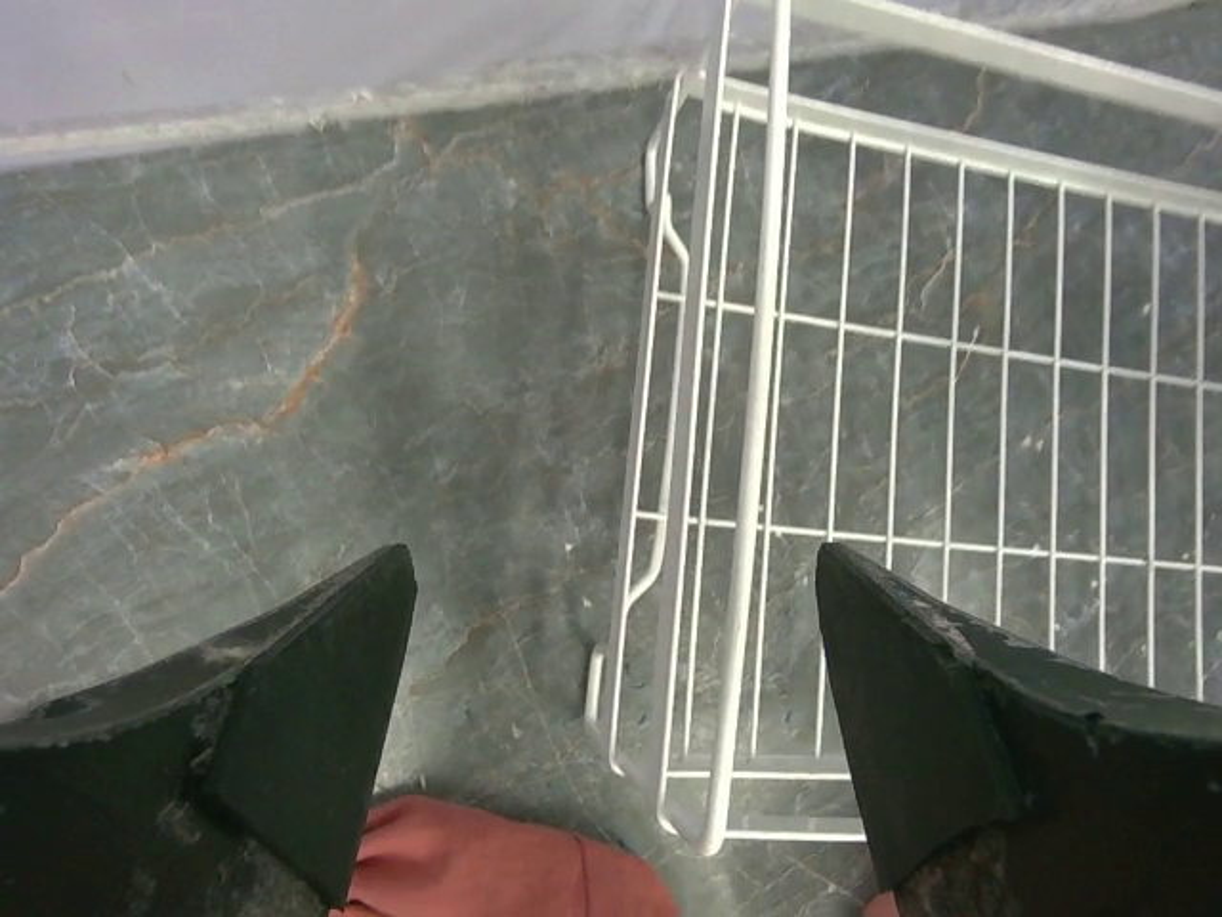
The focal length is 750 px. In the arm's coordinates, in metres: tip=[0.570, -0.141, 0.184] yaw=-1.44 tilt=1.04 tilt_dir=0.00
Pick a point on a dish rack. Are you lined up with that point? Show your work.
Dish rack: pixel (690, 715)
Spot straight below the gripper: (529, 562)
Error right in the picture ≈ 0.069 m
Error up in the picture ≈ -0.065 m
Picture right, in the arm's axes = (cos(yaw), sin(yaw)) = (cos(-1.44), sin(-1.44)) = (0.130, -0.991)
Picture up, in the arm's axes = (-sin(yaw), cos(yaw)) = (0.991, 0.130)
Move = error right × picture right + error up × picture up = 0.069 × (0.130, -0.991) + (-0.065) × (0.991, 0.130) = (-0.055, -0.077) m
New position = tip + move = (0.570, -0.141) + (-0.055, -0.077) = (0.515, -0.218) m
Length of the move = √((-0.055)² + (-0.077)²) = 0.095 m
Lined up (within 0.02 m)? 0.095 ≥ 0.02, so no
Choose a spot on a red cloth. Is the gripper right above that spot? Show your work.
Red cloth: pixel (434, 858)
Spot straight below the gripper: (529, 562)
Error right in the picture ≈ -0.035 m
Error up in the picture ≈ -0.102 m
Picture right, in the arm's axes = (cos(yaw), sin(yaw)) = (cos(-1.44), sin(-1.44)) = (0.130, -0.991)
Picture up, in the arm's axes = (-sin(yaw), cos(yaw)) = (0.991, 0.130)
Move = error right × picture right + error up × picture up = -0.035 × (0.130, -0.991) + (-0.102) × (0.991, 0.130) = (-0.106, 0.021) m
New position = tip + move = (0.570, -0.141) + (-0.106, 0.021) = (0.464, -0.120) m
Length of the move = √((-0.106)² + 0.021²) = 0.108 m
Lined up (within 0.02 m)? 0.108 ≥ 0.02, so no
